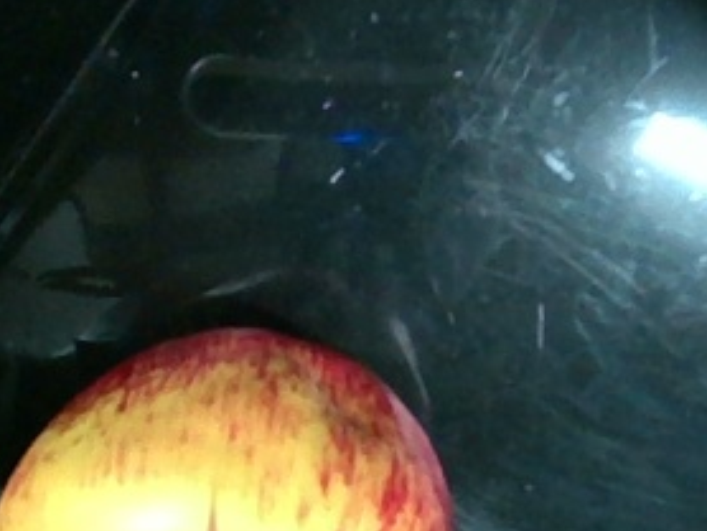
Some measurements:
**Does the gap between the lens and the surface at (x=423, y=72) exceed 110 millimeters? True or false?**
True.

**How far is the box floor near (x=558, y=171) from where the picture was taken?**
174 millimeters.

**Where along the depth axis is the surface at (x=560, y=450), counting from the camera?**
182 millimeters.

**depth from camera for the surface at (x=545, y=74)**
171 millimeters.

